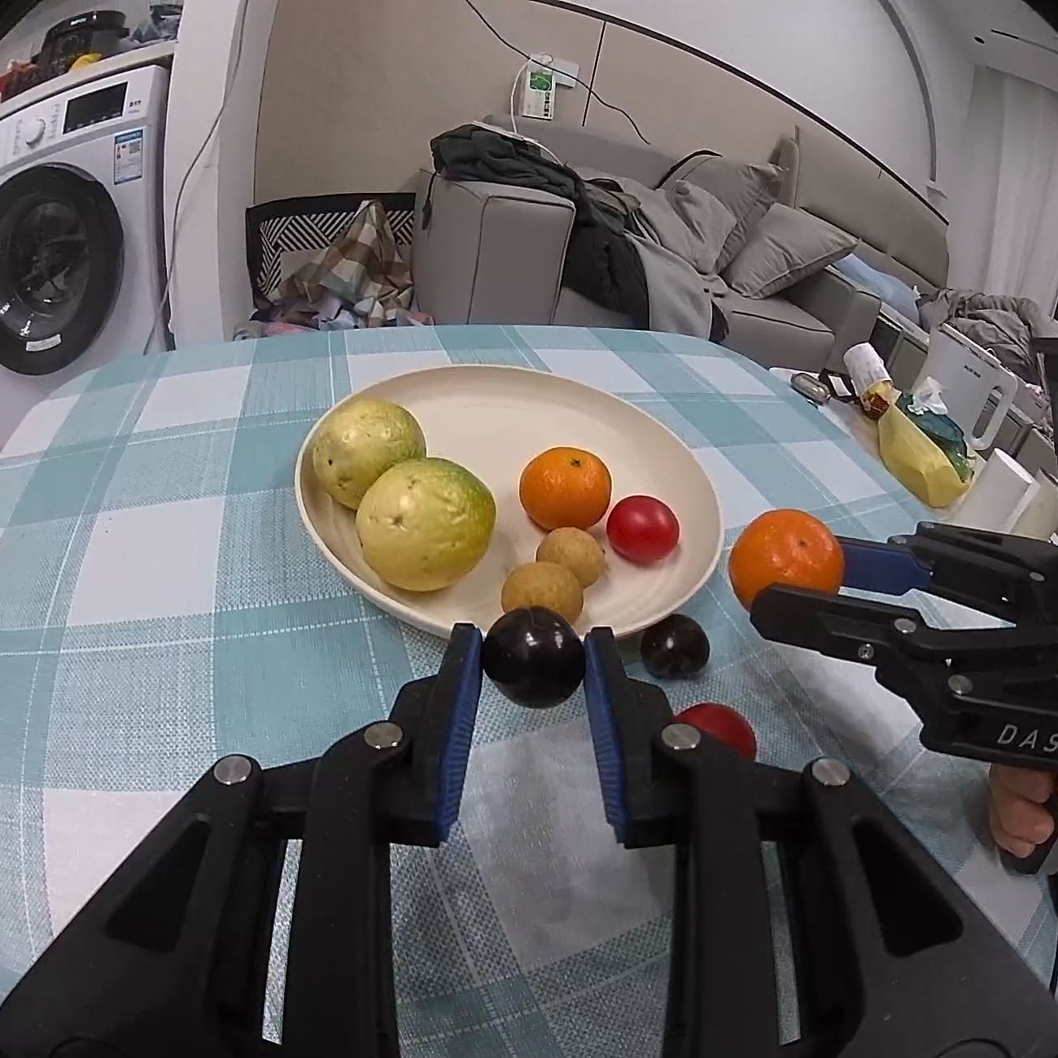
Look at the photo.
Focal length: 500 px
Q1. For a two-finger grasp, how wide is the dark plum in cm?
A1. Somewhere near 2.6 cm.

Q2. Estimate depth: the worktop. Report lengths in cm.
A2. The camera is 16.8 cm from the worktop.

